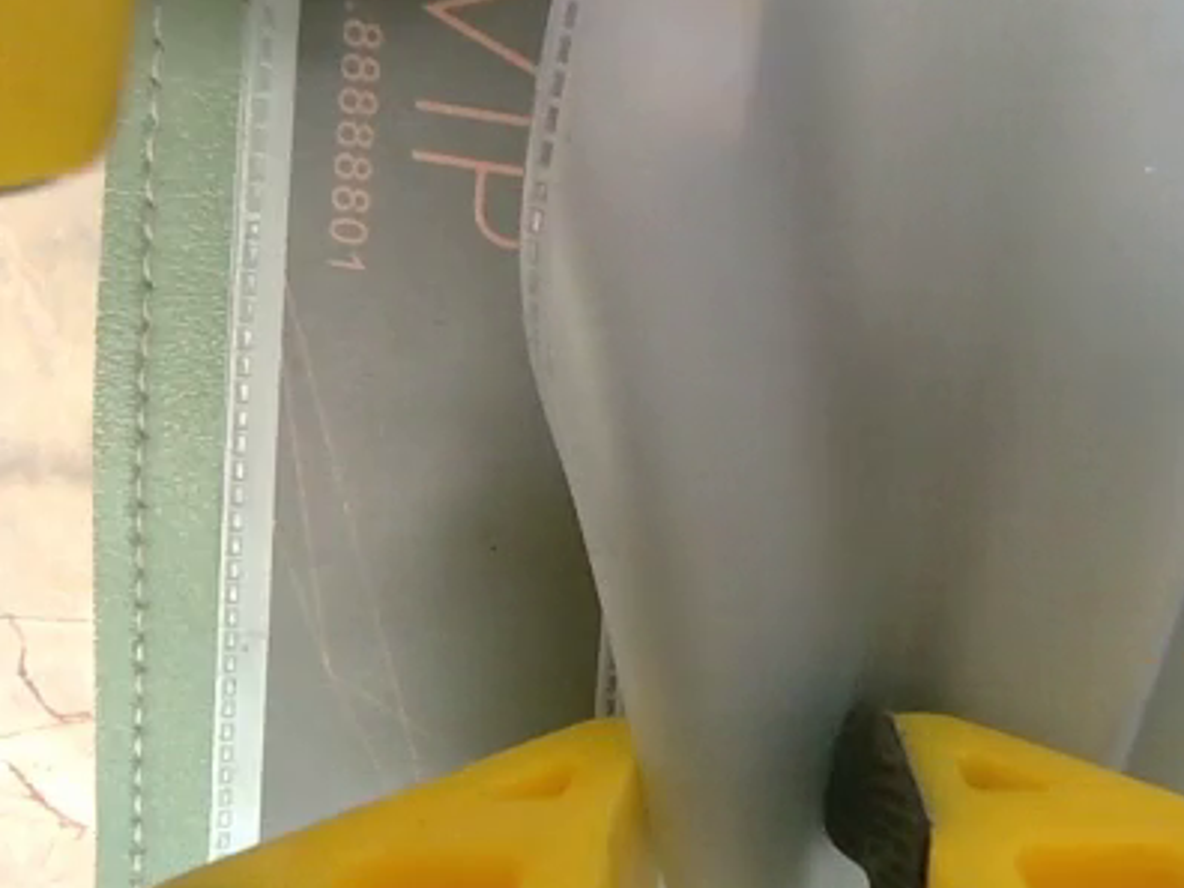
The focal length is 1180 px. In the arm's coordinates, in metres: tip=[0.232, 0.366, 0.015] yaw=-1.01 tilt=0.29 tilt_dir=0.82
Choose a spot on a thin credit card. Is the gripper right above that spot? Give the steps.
Thin credit card: at (435, 599)
Where the gripper would land: (767, 775)
Offset right in the picture ≈ -0.026 m
Offset up in the picture ≈ 0.014 m
Picture right, in the arm's axes = (cos(yaw), sin(yaw)) = (cos(-1.01), sin(-1.01)) = (0.532, -0.847)
Picture up, in the arm's axes = (-sin(yaw), cos(yaw)) = (0.847, 0.532)
Move = offset right × picture right + offset up × picture up = -0.026 × (0.532, -0.847) + 0.014 × (0.847, 0.532) = (-0.002, 0.029) m
Target = tip + move = (0.232, 0.366) + (-0.002, 0.029) = (0.230, 0.395) m
Length of the move = √((-0.002)² + 0.029²) = 0.029 m
Lined up (within 0.02 m)? 0.029 ≥ 0.02, so no
